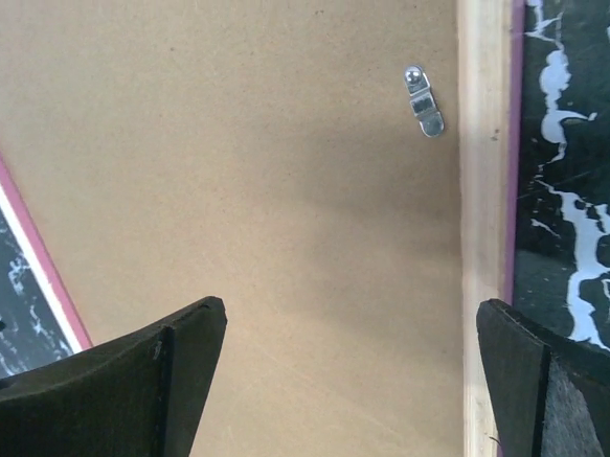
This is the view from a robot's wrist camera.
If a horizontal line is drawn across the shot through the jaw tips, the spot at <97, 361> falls below it.
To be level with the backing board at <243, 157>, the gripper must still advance 3 inches.
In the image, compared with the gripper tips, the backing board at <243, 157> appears higher.
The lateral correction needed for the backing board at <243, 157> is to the left.
